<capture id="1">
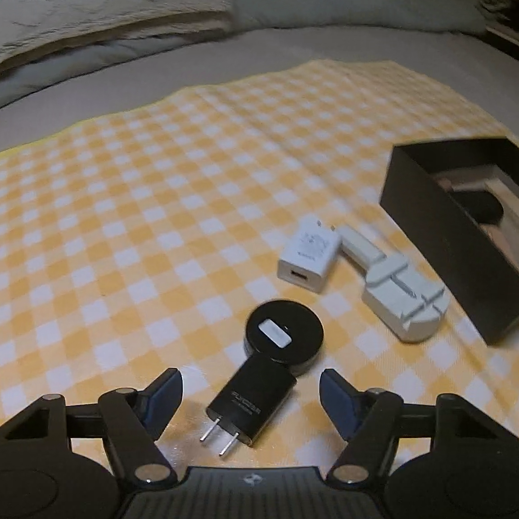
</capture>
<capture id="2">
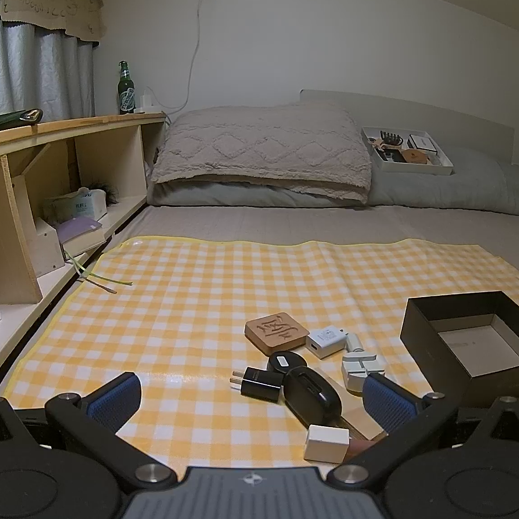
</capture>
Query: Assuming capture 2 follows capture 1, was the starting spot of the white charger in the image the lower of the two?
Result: no
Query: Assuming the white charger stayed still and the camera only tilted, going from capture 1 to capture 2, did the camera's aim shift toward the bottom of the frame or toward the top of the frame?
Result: toward the top of the frame
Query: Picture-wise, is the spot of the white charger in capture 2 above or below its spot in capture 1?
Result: below
